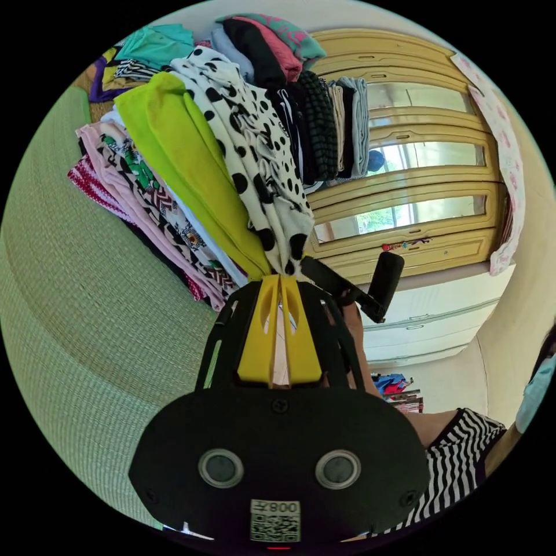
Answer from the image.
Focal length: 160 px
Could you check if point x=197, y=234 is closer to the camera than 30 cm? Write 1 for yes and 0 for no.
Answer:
0
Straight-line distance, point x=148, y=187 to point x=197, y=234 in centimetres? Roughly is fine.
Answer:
20 cm.
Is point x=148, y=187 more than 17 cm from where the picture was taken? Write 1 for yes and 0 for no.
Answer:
1
